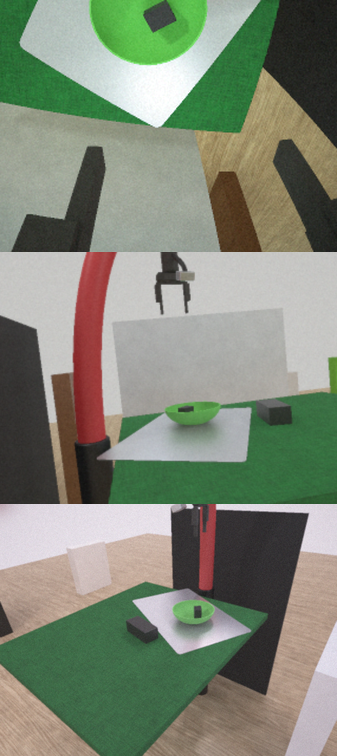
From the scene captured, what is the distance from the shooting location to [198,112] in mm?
505

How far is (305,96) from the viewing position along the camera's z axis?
27.73 inches

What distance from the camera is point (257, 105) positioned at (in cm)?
138.5

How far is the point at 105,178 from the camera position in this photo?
0.727 metres

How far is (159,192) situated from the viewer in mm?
723

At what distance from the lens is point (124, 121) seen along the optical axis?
509mm

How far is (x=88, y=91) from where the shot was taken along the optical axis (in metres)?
0.465

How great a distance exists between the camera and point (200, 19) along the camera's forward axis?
0.360 metres
